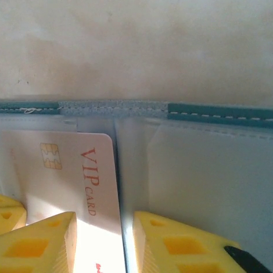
Query: How far should the end effector advance along its axis to be level with the white card at column 63, row 168? Use centimetres. Just the number.
Result: 1.0
Query: Vertically, in the gripper's view, how far is the white card at column 63, row 168 from the jaws' center line? Use centimetres. Just the number. Count down as positive.
Result: -2.0
Query: Compute the displacement from the fingertips to the open teal holder at column 220, row 113 in the end-effector frame. Use centimetres. Just the number. Count right and down and forward as positive.
Result: (+3.4, -4.9, -0.5)
Query: For alignment with the white card at column 63, row 168, is a rightward move of the end effector required? True or false?
Result: false
